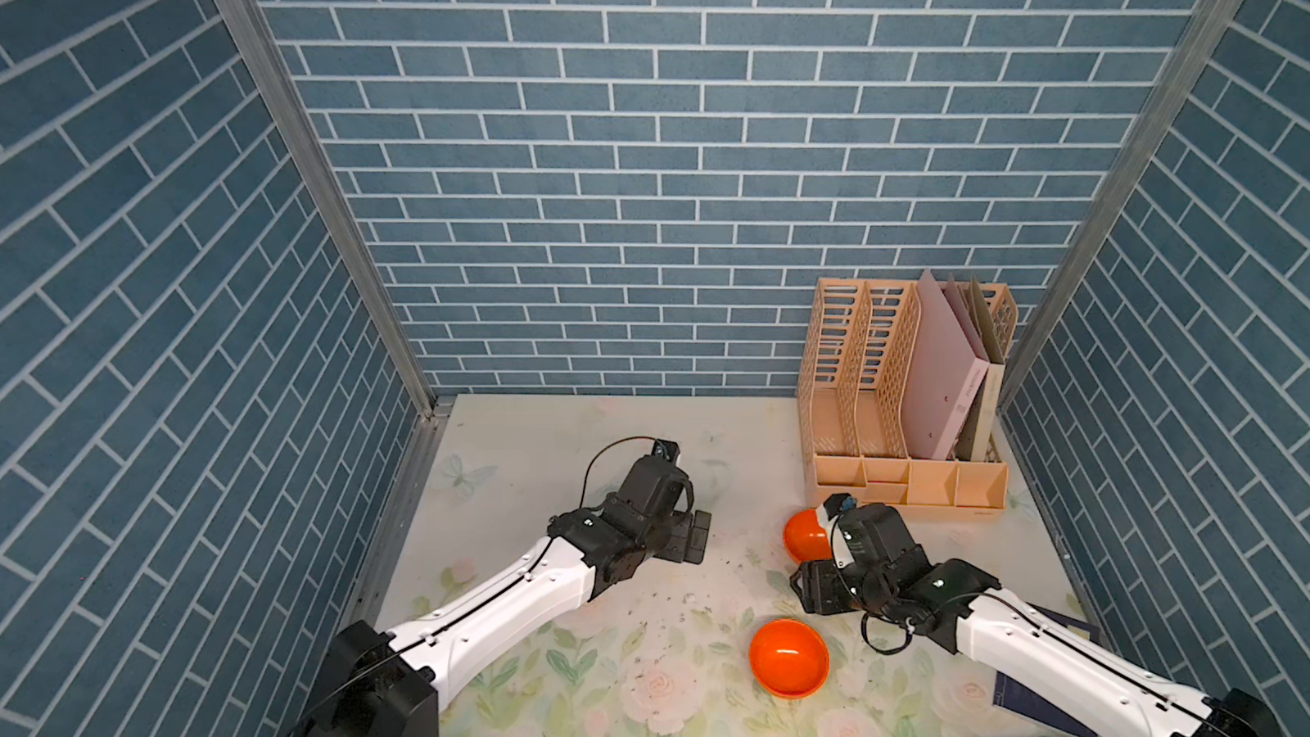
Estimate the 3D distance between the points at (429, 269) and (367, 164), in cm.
18.1
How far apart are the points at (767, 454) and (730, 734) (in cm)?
50.9
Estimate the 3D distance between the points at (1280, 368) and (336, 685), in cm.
98.4
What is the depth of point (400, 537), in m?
1.042
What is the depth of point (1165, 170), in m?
0.846
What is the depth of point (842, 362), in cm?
118.1
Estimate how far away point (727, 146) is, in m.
0.878
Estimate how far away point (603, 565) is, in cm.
57.6
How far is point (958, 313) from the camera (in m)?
0.938
